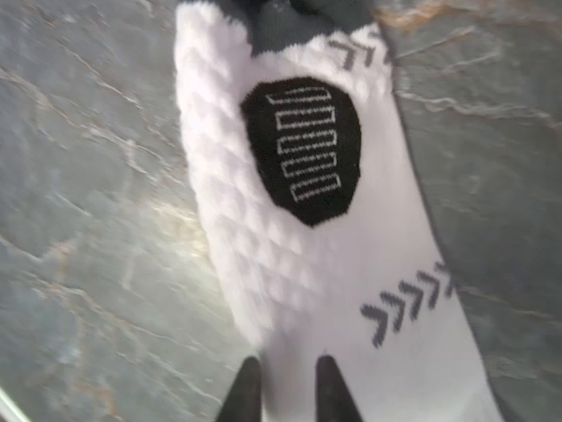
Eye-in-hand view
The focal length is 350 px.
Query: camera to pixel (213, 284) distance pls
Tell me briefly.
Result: Estimated at 0.164 m.
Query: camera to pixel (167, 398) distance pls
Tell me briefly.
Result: Estimated at 0.174 m.
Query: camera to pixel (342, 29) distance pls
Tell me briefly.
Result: Estimated at 0.132 m.
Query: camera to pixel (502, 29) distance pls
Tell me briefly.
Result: Estimated at 0.128 m.
